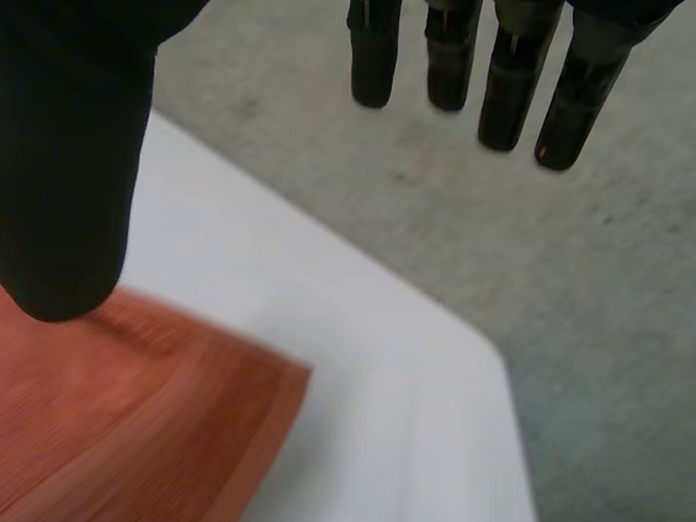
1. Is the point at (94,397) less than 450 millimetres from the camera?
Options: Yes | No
Yes
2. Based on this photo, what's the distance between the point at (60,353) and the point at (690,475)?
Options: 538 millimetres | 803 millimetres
803 millimetres
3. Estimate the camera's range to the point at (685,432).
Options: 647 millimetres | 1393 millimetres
647 millimetres
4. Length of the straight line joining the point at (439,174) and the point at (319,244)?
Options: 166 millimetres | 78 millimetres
166 millimetres
